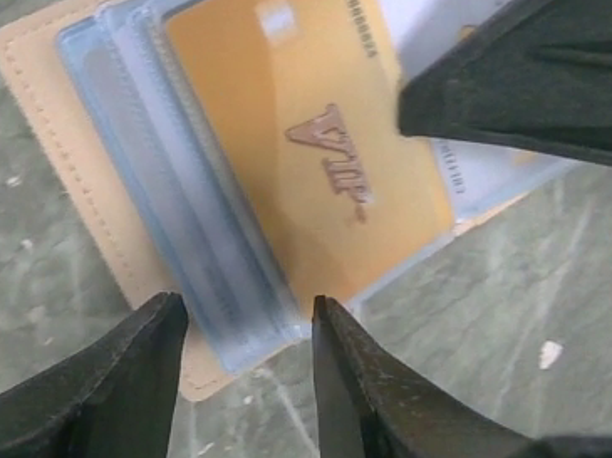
**What's the camera's distance to the spot at pixel (183, 10)? Answer in a sentence.**
The camera is separated from the spot at pixel (183, 10) by 154mm.

**What margin of depth does the spot at pixel (604, 311) have over the spot at pixel (431, 297)? Answer in a sentence.**
Relative to the spot at pixel (431, 297), the spot at pixel (604, 311) is further back by 36mm.

**What distance is the spot at pixel (453, 227) from the camera at? Answer in a sentence.**
The distance between the lens and the spot at pixel (453, 227) is 200mm.

**Quick one: the spot at pixel (302, 304) or the spot at pixel (113, 344), which is farther out from the camera? Answer in a sentence.**
Of the spot at pixel (113, 344) and the spot at pixel (302, 304), the more remote from the camera is the spot at pixel (302, 304).

**What's the camera depth reading for the spot at pixel (240, 182)? Answer in a sentence.**
The spot at pixel (240, 182) appears at a camera distance of 168mm.

**How long would a straight line from the spot at pixel (431, 297) to the spot at pixel (302, 304) be? Answer in a sentence.**
The distance from the spot at pixel (431, 297) to the spot at pixel (302, 304) is 46mm.

**Calculate the distance from the spot at pixel (183, 10) to the spot at pixel (240, 182). Answer in a sentence.**
The spot at pixel (240, 182) lies at a distance from the spot at pixel (183, 10) of about 44mm.

